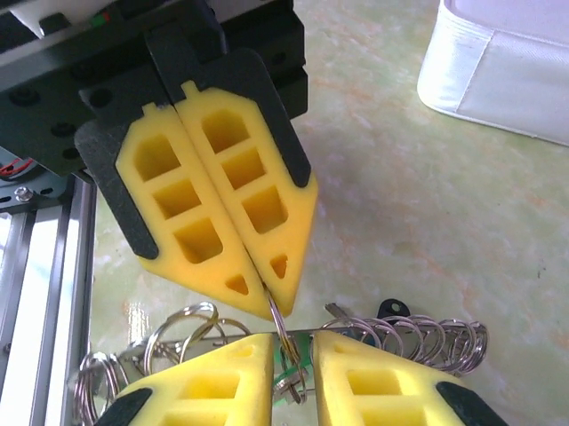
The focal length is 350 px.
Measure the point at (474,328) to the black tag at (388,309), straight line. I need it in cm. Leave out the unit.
5.5
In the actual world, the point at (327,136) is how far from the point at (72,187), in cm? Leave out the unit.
24.8
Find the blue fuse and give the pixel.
No blue fuse in this image.
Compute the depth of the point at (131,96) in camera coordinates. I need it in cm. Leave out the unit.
9.1
